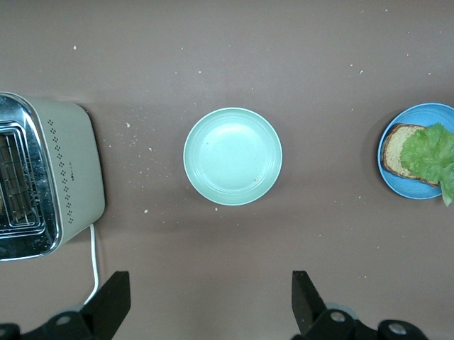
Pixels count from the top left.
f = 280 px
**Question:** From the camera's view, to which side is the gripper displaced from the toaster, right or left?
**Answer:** Right

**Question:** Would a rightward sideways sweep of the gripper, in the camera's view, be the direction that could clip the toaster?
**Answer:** No

